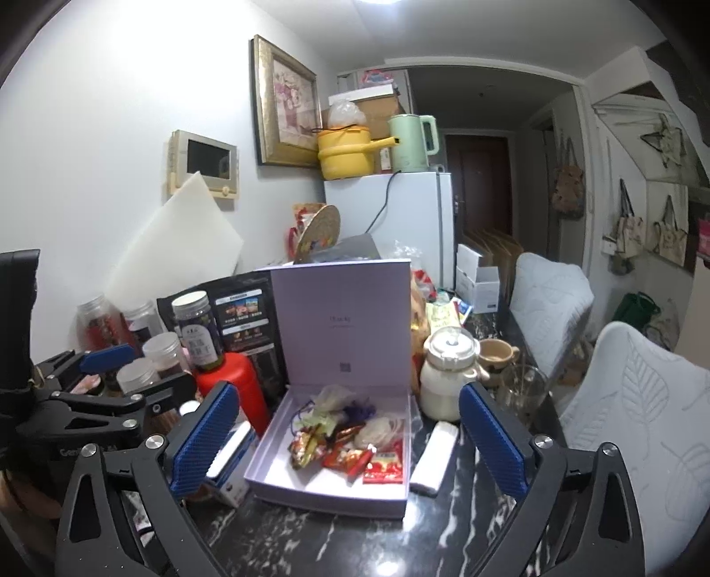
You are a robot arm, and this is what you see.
Tell me the distance from the viewpoint to the spot at (550, 330). (in meters)
About 0.544 m
How far is the spot at (562, 429) from me, looking through this camera (meters)?
About 0.365 m
What's the z-distance of the spot at (478, 133) from the camera (meters)?
About 2.912 m
which one is more distant the spot at (435, 346) or the spot at (363, 485)
The spot at (435, 346)
How much distance separates the camera from the spot at (432, 382) (meters)?
About 0.408 m
Where along the depth axis is the spot at (204, 393), counting from the camera (meters)?
About 0.356 m
